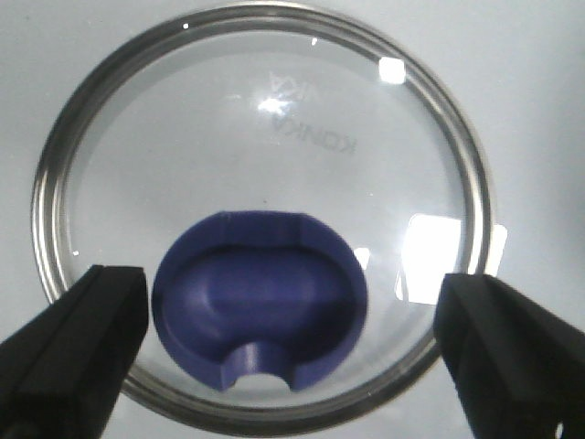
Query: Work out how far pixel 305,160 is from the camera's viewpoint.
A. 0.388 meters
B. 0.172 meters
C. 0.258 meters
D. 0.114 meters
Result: B
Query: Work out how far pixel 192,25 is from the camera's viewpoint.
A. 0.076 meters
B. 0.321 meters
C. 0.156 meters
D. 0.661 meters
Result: C
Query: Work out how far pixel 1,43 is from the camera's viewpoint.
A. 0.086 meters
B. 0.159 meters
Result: B
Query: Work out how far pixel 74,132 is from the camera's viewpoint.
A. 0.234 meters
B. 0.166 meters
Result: B
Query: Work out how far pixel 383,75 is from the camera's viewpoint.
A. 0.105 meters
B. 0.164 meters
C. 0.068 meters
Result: B
